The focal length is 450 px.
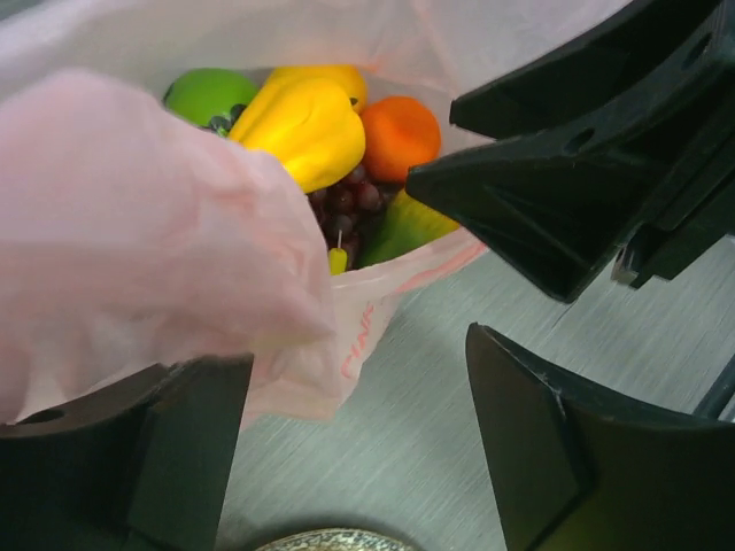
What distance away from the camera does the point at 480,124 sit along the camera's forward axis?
0.679 feet

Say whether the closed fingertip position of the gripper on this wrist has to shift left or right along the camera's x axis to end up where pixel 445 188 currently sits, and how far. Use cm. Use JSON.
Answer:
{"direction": "right", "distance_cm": 3.2}

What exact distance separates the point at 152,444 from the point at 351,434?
1.015ft

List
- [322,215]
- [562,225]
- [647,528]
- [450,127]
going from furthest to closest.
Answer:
[450,127], [322,215], [562,225], [647,528]

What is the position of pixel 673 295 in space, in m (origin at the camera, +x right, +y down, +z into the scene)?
(0.328, 0.019, 0.481)

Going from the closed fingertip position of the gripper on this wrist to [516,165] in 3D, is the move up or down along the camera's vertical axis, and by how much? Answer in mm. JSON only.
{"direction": "up", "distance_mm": 54}

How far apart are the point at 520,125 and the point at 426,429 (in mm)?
274

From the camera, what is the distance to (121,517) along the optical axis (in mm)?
70

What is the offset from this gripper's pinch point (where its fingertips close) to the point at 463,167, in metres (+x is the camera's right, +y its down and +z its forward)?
(0.036, -0.057, 0.008)

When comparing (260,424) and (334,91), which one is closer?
(334,91)

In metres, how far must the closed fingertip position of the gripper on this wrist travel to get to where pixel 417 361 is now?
0.256

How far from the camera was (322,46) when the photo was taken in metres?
0.325

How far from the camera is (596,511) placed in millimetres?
69

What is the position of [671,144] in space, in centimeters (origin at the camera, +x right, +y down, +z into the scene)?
(8.1, -3.6, 11.9)

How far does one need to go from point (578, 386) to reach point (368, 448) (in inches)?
12.10

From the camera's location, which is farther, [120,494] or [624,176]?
[624,176]

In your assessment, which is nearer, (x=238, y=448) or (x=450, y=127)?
(x=238, y=448)

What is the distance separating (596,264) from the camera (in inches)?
5.91

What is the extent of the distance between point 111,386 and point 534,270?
13.7cm

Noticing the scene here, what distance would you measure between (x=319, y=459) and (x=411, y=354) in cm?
11.6

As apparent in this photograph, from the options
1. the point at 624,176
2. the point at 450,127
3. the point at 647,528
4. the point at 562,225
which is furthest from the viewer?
the point at 450,127

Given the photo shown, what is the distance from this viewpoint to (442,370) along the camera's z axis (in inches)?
15.73

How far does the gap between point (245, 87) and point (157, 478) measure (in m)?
0.290

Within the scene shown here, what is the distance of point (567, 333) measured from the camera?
43.9cm

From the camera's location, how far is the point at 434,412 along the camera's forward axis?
1.285 ft

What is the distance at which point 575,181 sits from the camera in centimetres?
13.9

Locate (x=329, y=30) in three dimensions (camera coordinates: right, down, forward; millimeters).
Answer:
(-28, -176, 318)
